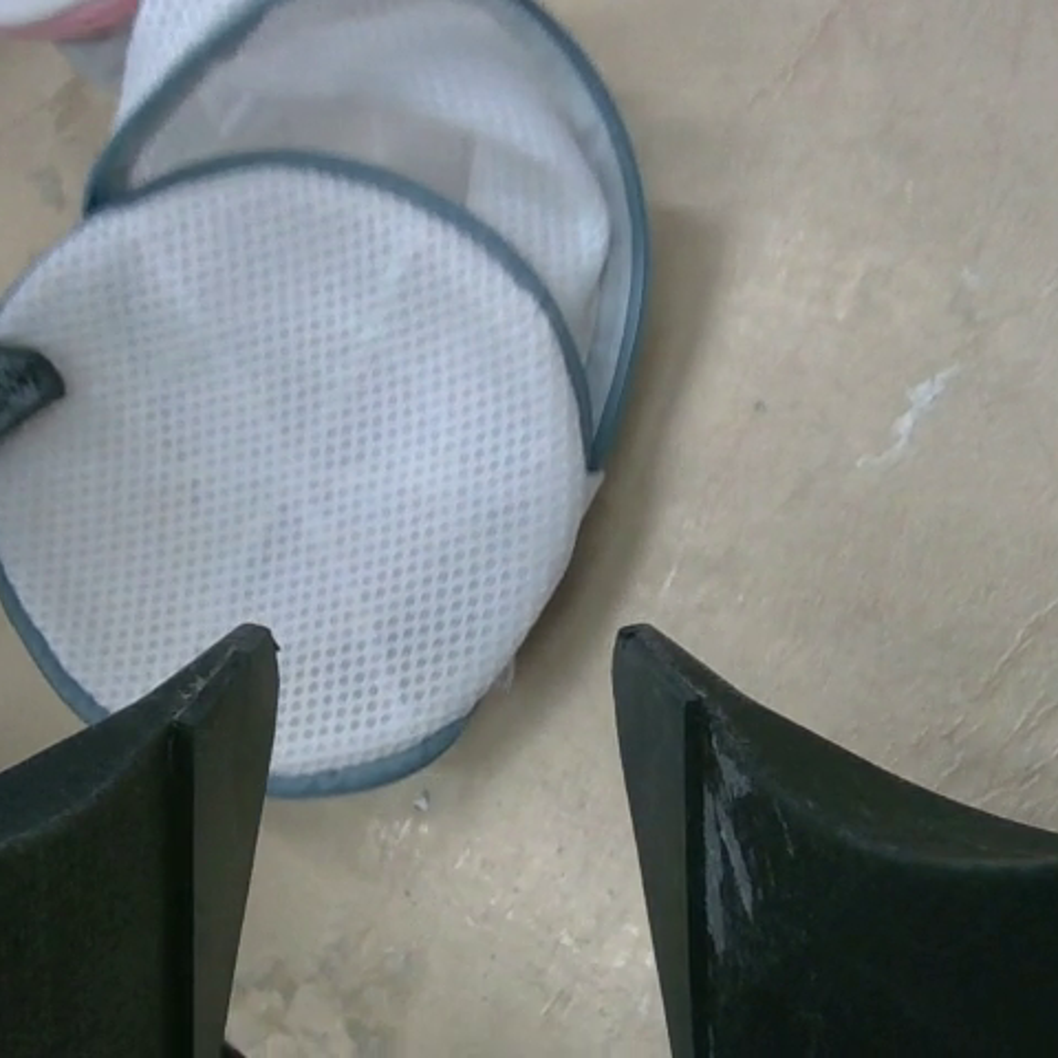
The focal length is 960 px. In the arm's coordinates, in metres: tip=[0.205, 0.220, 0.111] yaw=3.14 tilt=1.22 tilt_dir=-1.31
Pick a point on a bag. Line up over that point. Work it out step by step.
Bag: pixel (446, 649)
Going straight down, the gripper lands at: (689, 689)
Gap right in the image ≈ -0.050 m
Gap up in the image ≈ 0.010 m
Image right, in the arm's axes = (cos(yaw), sin(yaw)) = (cos(3.14), sin(3.14)) = (-1.000, 0.002)
Image up, in the arm's axes = (-sin(yaw), cos(yaw)) = (-0.002, -1.000)
Move = gap right · image right + gap up · image up = -0.050 · (-1.000, 0.002) + 0.010 · (-0.002, -1.000) = (0.050, -0.010) m
Goal = tip + move = (0.205, 0.220) + (0.050, -0.010) = (0.255, 0.210) m
Length of the move = √(0.050² + (-0.010)²) = 0.051 m
Lined up before the move (within 0.02 m)? 0.051 ≥ 0.02, so no
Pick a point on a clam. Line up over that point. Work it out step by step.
Clam: pixel (298, 441)
Going straight down, the gripper lands at: (689, 689)
Gap right in the image ≈ -0.076 m
Gap up in the image ≈ 0.062 m
Image right, in the arm's axes = (cos(yaw), sin(yaw)) = (cos(3.14), sin(3.14)) = (-1.000, 0.002)
Image up, in the arm's axes = (-sin(yaw), cos(yaw)) = (-0.002, -1.000)
Move = gap right · image right + gap up · image up = -0.076 · (-1.000, 0.002) + 0.062 · (-0.002, -1.000) = (0.076, -0.062) m
Goal = tip + move = (0.205, 0.220) + (0.076, -0.062) = (0.281, 0.158) m
Length of the move = √(0.076² + (-0.062)²) = 0.098 m
Lined up before the move (within 0.02 m)? 0.098 ≥ 0.02, so no
